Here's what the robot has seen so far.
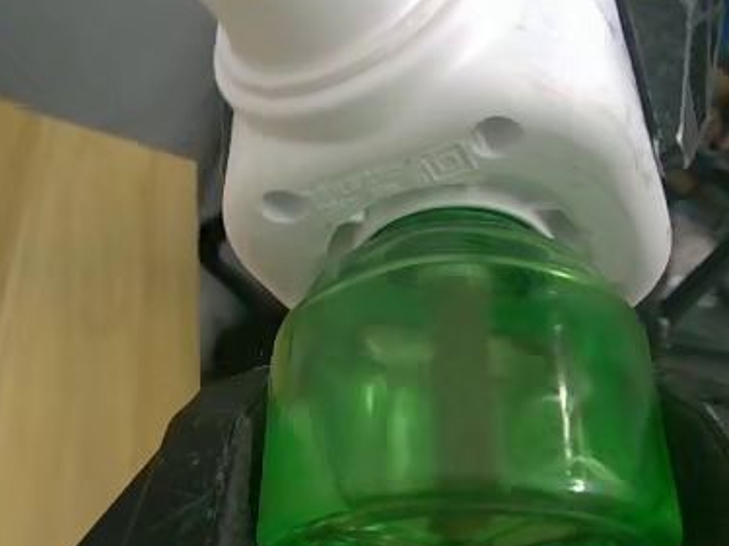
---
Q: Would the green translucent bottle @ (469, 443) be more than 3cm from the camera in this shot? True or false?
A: True
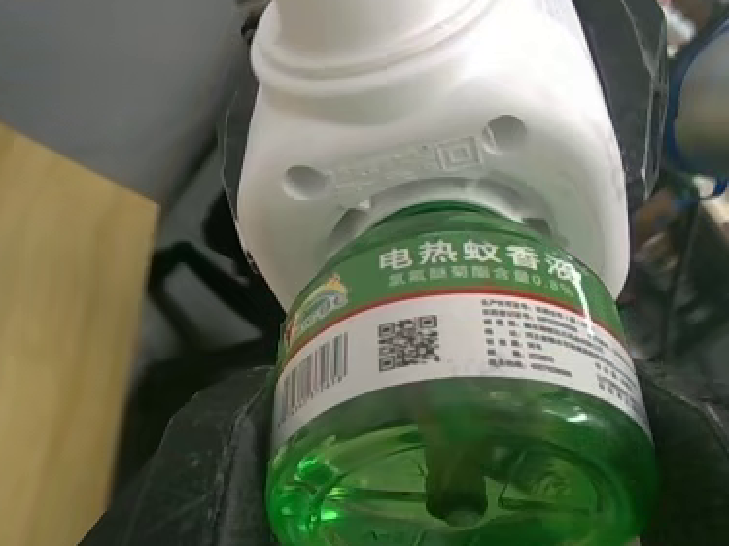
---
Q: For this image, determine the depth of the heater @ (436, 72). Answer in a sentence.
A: Its depth is about 9.3cm.
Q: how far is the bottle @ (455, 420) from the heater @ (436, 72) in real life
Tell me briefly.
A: Around 4.3cm.
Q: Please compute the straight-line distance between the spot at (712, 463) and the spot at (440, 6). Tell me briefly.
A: Approximately 5.9cm.
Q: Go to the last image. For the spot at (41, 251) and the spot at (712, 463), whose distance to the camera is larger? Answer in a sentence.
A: The spot at (41, 251) is deeper.
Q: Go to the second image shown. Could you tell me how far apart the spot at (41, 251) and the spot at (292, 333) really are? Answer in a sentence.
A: The distance is about 42.3cm.
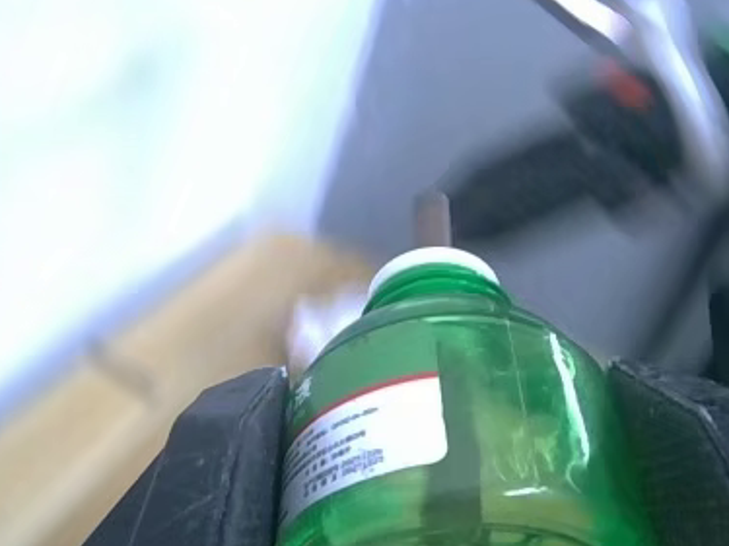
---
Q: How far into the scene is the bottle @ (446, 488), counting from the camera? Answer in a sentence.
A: It's 7.0cm away.
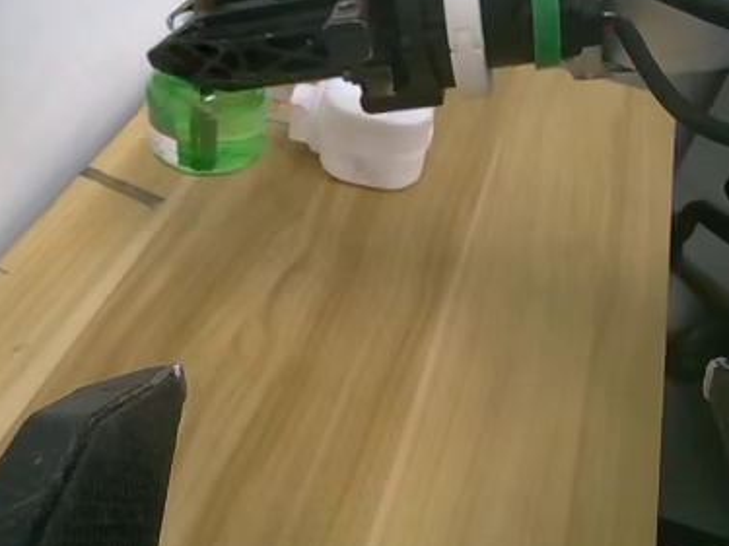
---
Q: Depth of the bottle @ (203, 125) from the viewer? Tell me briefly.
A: About 27.0cm from the camera.
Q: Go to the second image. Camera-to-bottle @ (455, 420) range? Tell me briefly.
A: 7.1cm.
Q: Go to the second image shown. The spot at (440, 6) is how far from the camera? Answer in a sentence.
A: That's 9.2cm.
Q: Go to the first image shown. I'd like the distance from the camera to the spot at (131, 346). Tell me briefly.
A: Estimated at 40.6cm.
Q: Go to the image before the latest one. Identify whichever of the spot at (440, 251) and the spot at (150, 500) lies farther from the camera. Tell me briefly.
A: Looks like the spot at (440, 251).
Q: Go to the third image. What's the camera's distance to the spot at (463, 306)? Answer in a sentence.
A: Its depth is about 8.9cm.
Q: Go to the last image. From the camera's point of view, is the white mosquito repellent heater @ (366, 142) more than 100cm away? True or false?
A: False
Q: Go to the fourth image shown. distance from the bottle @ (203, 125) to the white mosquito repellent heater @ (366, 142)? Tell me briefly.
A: Approximately 14.3cm.
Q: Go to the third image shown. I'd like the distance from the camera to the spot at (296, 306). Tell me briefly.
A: Somewhere near 53.9cm.
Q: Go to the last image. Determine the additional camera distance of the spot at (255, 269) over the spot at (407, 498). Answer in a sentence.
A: It's 9.1cm farther away.
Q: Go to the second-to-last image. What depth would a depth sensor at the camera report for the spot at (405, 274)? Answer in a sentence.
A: I'd estimate 10.8cm.
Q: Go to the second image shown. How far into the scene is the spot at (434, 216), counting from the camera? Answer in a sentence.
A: It's 8.9cm away.
